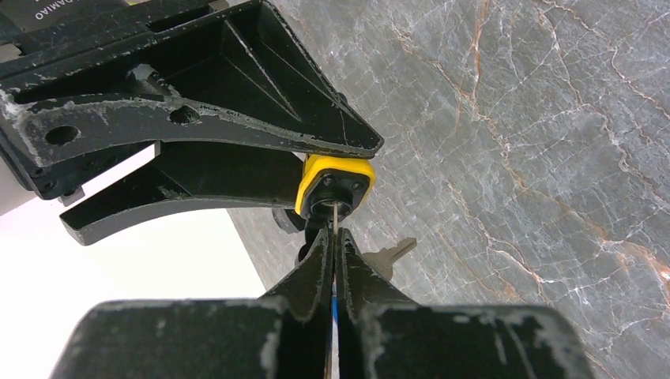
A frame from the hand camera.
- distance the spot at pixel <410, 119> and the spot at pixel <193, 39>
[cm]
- Approx. 17 centimeters.
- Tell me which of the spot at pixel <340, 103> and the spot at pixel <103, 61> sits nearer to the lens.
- The spot at pixel <103, 61>.
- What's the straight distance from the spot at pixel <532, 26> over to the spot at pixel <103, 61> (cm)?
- Approx. 19 centimeters.
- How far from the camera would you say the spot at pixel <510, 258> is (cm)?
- Approx. 24 centimeters.
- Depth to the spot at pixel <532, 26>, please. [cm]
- Approx. 18 centimeters.
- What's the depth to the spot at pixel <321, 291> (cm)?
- Approx. 8 centimeters.
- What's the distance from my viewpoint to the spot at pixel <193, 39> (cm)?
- Approx. 12 centimeters.
